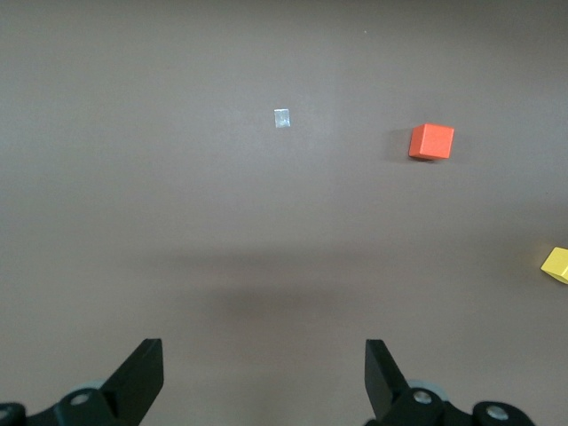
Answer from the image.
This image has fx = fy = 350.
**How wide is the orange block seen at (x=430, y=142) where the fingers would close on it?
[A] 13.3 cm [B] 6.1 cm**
B

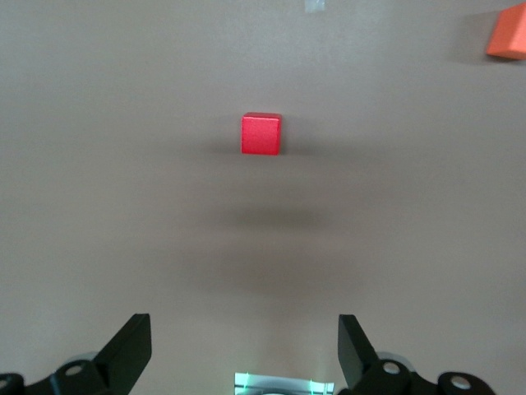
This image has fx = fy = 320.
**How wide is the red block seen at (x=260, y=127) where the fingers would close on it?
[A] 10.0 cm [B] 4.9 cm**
B

